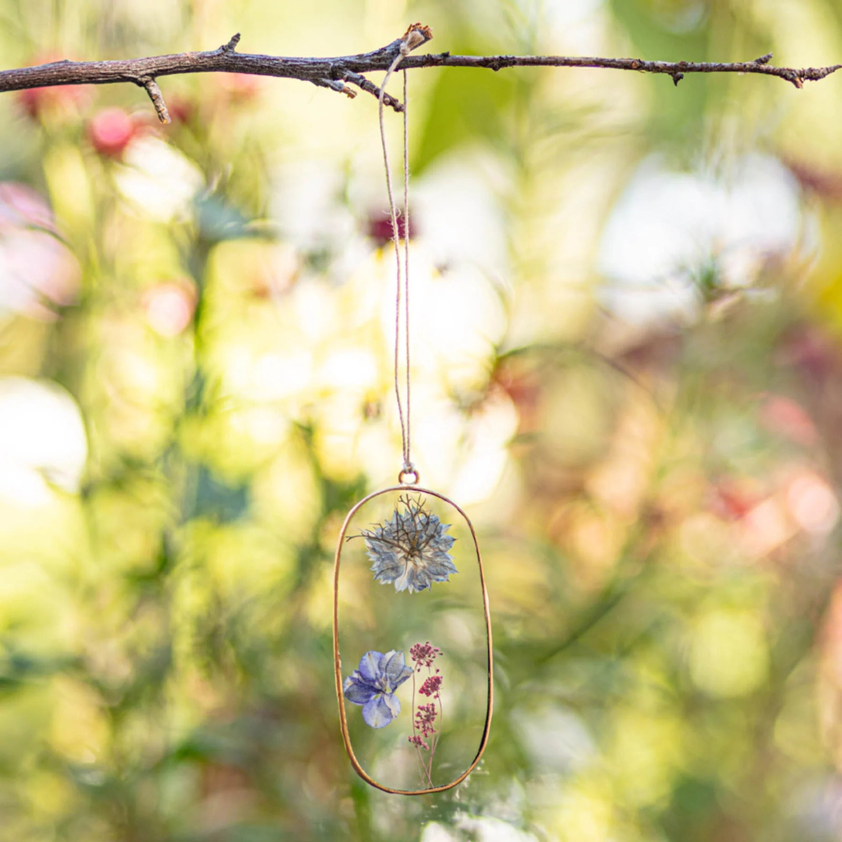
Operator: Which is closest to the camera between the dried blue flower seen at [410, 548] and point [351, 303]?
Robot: the dried blue flower seen at [410, 548]
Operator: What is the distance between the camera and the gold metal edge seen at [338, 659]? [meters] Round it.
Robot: 0.35 m
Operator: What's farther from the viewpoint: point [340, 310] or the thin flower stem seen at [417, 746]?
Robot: point [340, 310]
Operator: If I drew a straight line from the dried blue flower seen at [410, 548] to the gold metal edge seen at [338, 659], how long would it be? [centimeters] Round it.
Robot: 5 cm
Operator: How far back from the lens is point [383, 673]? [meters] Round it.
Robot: 0.36 m
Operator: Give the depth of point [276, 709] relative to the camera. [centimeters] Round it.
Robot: 56 cm
